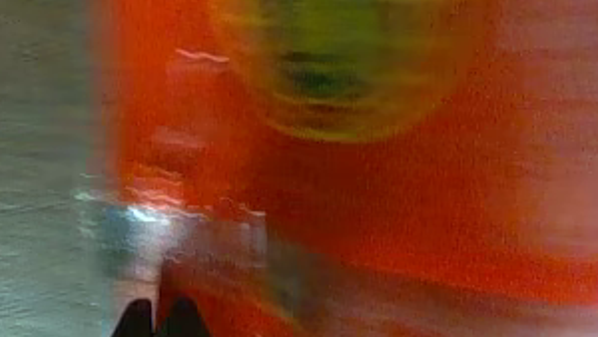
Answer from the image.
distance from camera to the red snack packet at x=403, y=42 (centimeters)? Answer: 9 cm
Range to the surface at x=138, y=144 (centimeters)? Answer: 9 cm
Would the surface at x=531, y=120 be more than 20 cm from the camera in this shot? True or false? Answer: false
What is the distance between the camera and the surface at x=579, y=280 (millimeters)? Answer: 98 mm
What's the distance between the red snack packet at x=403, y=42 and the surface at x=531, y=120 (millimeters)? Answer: 20 mm
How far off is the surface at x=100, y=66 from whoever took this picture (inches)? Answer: 4 in
